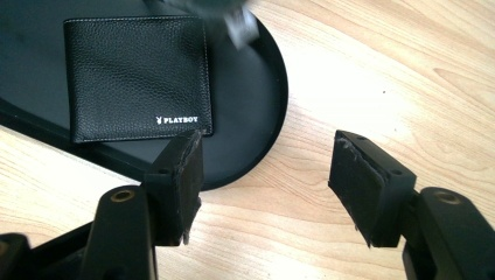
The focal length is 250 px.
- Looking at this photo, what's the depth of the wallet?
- Around 196 mm.
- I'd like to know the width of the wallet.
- My estimate is 110 mm.
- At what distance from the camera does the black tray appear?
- Estimated at 219 mm.
